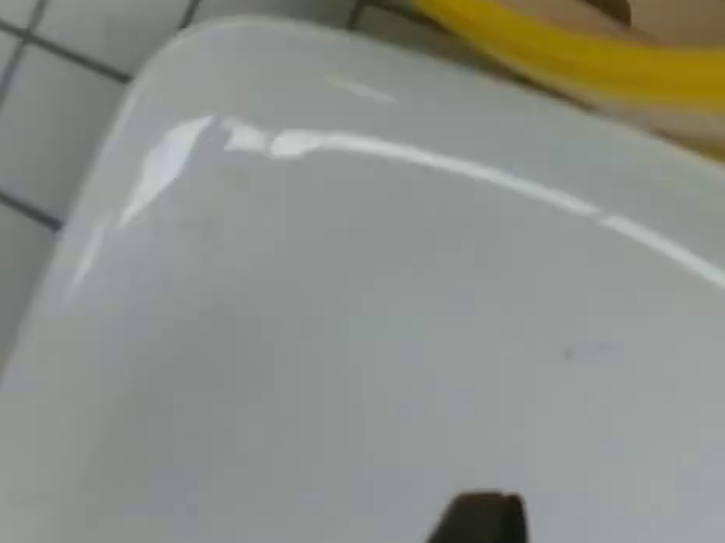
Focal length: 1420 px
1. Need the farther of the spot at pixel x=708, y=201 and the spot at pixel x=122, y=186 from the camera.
spot at pixel x=122, y=186
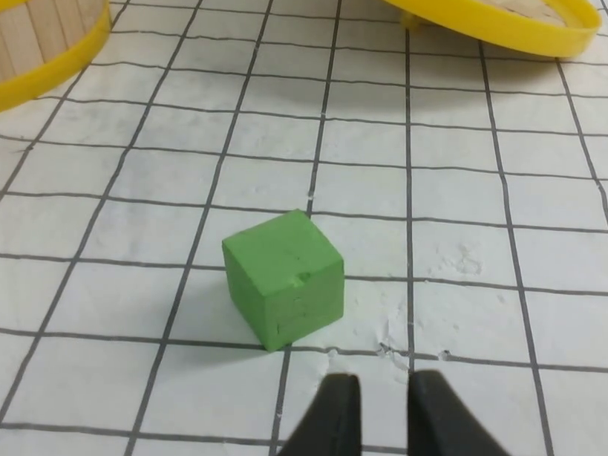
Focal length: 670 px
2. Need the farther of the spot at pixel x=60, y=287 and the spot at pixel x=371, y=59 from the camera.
spot at pixel x=371, y=59
